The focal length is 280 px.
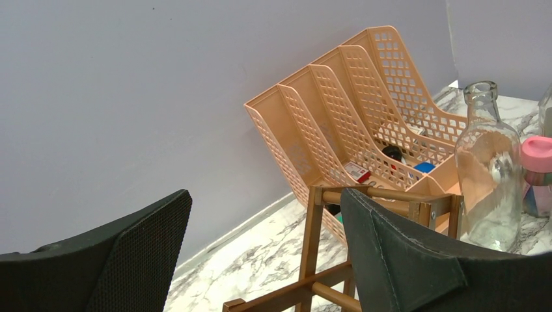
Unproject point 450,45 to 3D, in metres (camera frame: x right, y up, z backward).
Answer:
(0.468, 0.310, -0.757)

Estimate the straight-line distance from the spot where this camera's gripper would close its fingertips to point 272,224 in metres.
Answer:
0.54

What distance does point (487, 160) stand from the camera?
32.7 cm

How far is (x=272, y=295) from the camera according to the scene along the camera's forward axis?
10.83 inches

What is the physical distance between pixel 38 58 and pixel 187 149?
0.28 meters

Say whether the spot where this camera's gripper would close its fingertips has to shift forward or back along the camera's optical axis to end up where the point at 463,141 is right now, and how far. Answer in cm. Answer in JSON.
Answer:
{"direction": "forward", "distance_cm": 18.5}

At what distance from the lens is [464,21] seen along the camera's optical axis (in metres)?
0.69

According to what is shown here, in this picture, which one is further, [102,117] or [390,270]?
[102,117]

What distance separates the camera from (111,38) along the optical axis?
18.72 inches

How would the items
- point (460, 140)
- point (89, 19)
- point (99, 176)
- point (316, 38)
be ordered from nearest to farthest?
point (460, 140), point (89, 19), point (99, 176), point (316, 38)

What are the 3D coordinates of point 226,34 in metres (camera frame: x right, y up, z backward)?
(-0.101, 0.242, -0.541)

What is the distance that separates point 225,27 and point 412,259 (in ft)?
1.82

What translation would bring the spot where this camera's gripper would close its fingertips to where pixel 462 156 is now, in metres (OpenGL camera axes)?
(0.231, 0.022, -0.190)

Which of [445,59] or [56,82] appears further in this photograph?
[445,59]

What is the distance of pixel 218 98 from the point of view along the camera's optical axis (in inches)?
22.92

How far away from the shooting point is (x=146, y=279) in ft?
0.32

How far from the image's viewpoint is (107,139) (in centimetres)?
53.4

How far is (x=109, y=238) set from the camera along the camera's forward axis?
8.1 cm

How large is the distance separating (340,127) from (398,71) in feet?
0.56

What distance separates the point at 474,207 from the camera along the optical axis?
1.265 ft

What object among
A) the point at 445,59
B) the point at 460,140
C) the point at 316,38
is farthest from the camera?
the point at 445,59

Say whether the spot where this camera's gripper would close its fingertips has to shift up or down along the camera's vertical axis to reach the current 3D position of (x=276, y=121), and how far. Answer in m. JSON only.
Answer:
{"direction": "up", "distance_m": 0.100}

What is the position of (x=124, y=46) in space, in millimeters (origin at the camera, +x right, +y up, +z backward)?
(-269, 197, -486)

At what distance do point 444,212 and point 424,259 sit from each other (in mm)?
259

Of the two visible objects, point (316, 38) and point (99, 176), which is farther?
point (316, 38)

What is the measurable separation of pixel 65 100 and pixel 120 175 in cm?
16.7

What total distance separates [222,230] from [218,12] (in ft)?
1.60
